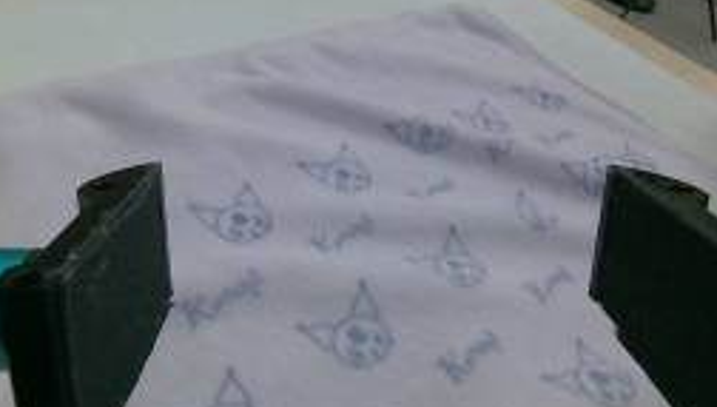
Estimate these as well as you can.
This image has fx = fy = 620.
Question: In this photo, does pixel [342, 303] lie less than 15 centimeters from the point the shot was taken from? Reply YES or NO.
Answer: NO

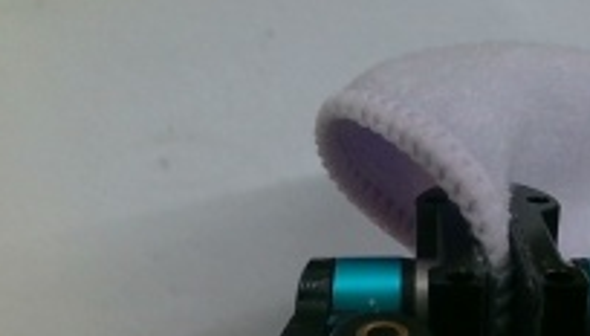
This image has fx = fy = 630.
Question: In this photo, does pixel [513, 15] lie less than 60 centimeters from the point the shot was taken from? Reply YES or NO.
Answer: YES

